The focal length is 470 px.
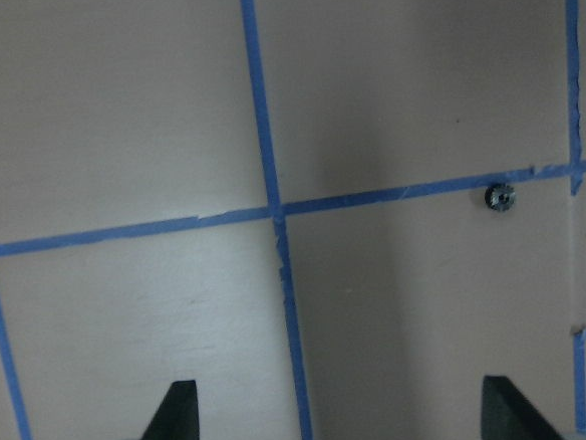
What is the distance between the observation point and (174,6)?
0.349 metres

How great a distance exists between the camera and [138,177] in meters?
0.370

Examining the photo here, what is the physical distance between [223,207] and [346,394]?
0.193 m

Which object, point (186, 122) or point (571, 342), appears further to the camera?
point (571, 342)

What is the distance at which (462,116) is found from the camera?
36.3 centimetres

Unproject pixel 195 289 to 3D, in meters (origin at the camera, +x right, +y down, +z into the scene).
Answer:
(-0.081, 0.058, 0.386)

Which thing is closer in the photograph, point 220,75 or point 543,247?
point 220,75

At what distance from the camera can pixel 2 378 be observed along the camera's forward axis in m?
0.398

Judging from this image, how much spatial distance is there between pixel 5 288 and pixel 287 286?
23.1 centimetres

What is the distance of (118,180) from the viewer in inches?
14.58

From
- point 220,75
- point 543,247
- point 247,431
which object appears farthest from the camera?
point 247,431

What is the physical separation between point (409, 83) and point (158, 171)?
208 millimetres

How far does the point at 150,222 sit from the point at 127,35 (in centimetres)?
14.3

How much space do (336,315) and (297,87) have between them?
188 mm

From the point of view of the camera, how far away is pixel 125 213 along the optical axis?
37.5cm

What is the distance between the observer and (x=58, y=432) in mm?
407

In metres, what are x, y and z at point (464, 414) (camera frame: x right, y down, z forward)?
(0.151, 0.171, 0.406)

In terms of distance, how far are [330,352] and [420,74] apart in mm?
237

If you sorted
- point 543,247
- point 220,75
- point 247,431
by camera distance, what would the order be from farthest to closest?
point 247,431 > point 543,247 > point 220,75

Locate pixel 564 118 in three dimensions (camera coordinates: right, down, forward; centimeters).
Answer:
(21.4, -8.0, 36.3)

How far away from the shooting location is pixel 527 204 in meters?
0.375

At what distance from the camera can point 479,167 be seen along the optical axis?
1.213 ft

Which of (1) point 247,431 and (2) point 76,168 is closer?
(2) point 76,168
